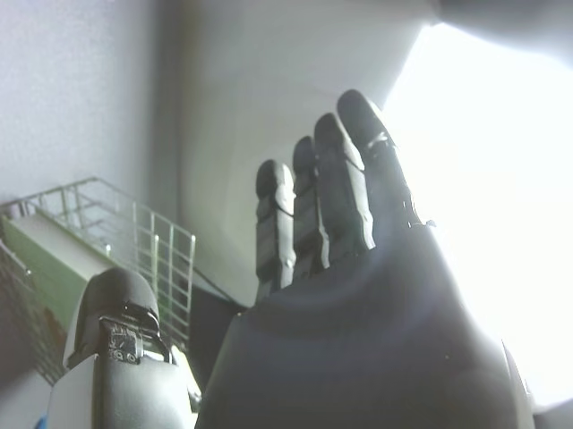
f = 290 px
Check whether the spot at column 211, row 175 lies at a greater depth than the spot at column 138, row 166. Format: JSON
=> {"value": true}
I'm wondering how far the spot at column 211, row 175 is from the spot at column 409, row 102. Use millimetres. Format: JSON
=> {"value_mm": 301}
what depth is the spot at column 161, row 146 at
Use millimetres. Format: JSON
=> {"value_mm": 404}
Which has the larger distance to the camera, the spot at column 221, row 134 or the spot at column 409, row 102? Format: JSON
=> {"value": "spot at column 221, row 134"}
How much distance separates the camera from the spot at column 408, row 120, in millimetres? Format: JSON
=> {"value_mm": 351}
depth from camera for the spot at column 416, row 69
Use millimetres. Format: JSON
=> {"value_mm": 323}
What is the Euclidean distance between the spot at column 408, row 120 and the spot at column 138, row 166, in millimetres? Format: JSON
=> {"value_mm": 349}
